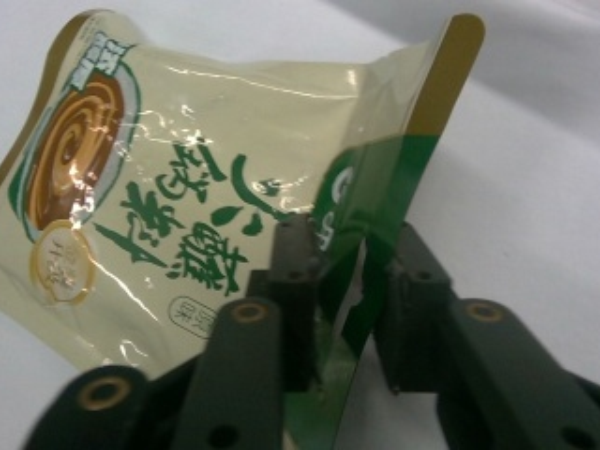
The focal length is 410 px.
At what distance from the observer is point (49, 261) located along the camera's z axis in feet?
0.463

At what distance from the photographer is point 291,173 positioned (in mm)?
129

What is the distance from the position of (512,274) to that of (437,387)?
0.177 ft

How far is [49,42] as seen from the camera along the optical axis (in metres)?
0.188

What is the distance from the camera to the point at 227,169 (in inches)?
5.26

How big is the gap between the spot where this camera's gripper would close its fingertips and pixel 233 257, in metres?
0.034

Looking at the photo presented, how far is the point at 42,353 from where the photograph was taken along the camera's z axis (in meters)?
0.147

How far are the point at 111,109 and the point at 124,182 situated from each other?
2.7cm

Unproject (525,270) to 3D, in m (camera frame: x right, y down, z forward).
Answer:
(0.063, 0.013, 0.111)

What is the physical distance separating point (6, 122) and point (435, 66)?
0.186 meters

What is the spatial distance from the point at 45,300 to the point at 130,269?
37 millimetres

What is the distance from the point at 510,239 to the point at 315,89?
7.7 centimetres

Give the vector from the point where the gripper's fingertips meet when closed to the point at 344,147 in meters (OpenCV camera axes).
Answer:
(0.003, -0.030, 0.013)

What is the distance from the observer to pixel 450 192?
0.402 ft

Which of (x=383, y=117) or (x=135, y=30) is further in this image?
(x=135, y=30)

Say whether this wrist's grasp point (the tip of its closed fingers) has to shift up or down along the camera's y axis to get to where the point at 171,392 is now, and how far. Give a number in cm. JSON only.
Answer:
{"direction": "down", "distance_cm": 1.9}

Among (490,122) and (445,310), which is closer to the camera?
(445,310)

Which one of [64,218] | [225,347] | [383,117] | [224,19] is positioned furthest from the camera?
[224,19]

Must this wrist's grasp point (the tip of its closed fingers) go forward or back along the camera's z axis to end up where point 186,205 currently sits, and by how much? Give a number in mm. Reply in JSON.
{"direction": "forward", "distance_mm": 21}

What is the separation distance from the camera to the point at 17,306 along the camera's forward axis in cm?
14.9

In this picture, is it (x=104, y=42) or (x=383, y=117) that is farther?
(x=104, y=42)

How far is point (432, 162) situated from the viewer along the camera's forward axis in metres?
0.126

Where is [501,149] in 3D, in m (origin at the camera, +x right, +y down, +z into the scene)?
(0.061, -0.023, 0.122)

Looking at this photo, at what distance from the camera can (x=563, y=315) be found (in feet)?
0.348

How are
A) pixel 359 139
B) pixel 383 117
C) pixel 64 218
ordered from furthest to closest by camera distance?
1. pixel 64 218
2. pixel 359 139
3. pixel 383 117

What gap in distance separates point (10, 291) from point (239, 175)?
98 mm

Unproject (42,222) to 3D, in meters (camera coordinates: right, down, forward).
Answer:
(-0.091, -0.001, 0.144)
